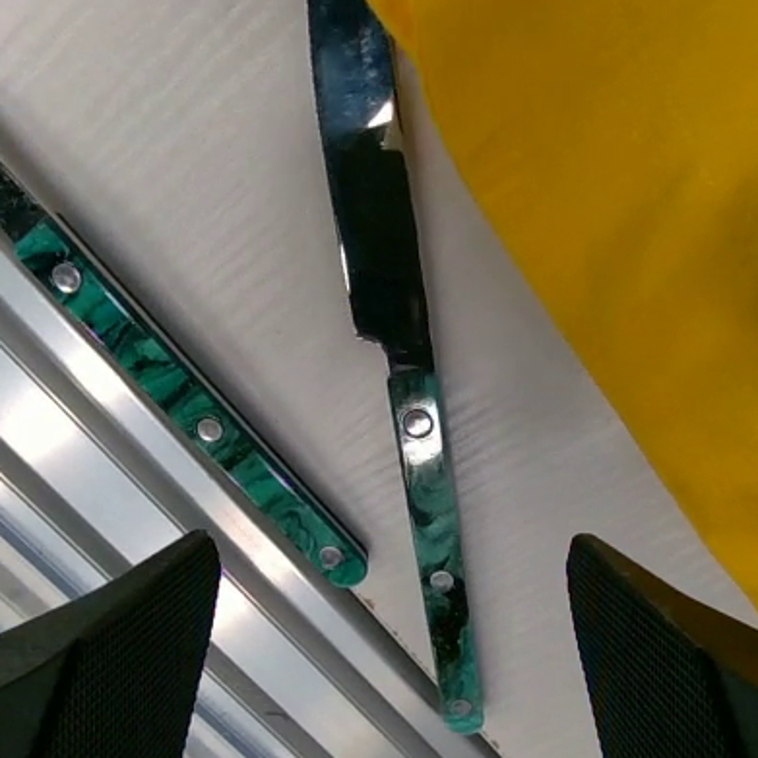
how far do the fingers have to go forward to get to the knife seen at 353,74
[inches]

2.8 inches

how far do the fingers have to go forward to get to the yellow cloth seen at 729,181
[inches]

2.4 inches

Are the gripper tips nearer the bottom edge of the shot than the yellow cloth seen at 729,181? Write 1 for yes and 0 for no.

1

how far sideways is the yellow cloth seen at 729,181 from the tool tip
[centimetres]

6.9 centimetres right

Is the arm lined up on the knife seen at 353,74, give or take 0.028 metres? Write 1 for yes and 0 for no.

0

